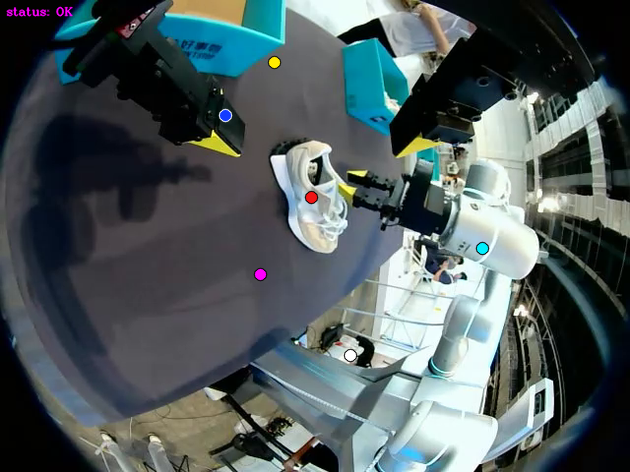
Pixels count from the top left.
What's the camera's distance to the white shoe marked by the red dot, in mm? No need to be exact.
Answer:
411 mm
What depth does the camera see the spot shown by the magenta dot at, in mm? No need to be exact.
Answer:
436 mm
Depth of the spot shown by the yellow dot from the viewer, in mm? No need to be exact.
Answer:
364 mm
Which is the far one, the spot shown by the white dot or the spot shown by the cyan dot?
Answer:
the spot shown by the white dot
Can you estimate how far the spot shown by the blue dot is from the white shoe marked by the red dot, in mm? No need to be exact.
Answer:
339 mm
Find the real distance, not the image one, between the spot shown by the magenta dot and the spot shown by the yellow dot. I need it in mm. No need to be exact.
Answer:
497 mm
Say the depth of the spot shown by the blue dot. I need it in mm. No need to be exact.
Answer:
74 mm
